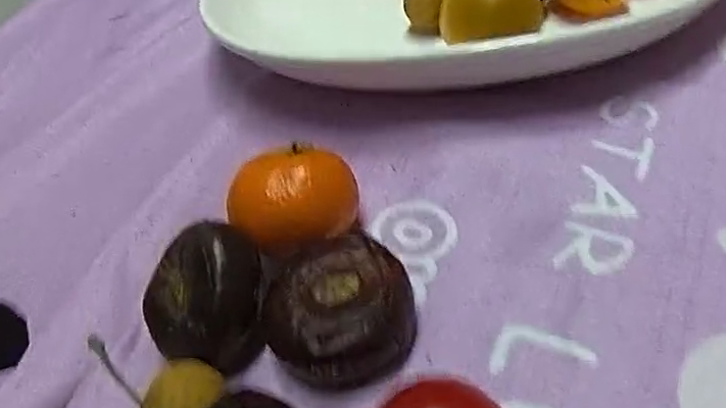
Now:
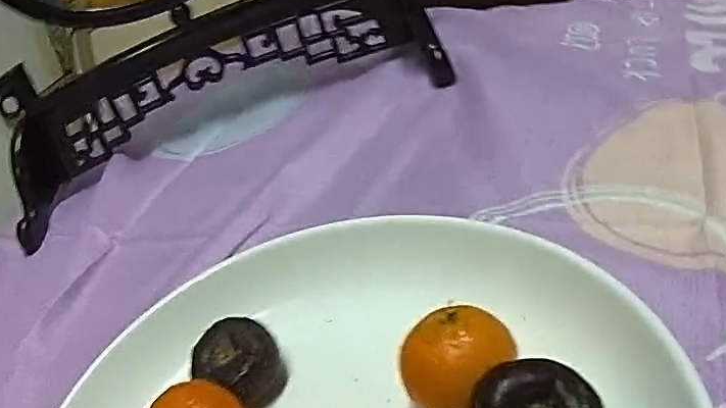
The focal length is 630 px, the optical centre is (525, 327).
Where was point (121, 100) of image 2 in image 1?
out of view
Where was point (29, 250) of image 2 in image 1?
out of view
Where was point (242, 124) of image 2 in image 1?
out of view
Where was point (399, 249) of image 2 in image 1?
out of view
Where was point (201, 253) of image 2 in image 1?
out of view
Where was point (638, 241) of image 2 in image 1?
out of view
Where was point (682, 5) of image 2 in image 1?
out of view
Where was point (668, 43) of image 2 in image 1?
out of view
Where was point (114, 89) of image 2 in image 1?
out of view
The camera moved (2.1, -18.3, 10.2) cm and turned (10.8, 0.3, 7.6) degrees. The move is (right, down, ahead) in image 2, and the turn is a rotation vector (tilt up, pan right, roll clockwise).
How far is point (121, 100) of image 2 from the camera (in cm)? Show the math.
In image 1: out of view, so can't triangulate
Estimated depth ≈ 42.2 cm
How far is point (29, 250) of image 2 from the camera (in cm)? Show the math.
In image 1: out of view, so can't triangulate
Estimated depth ≈ 39.3 cm
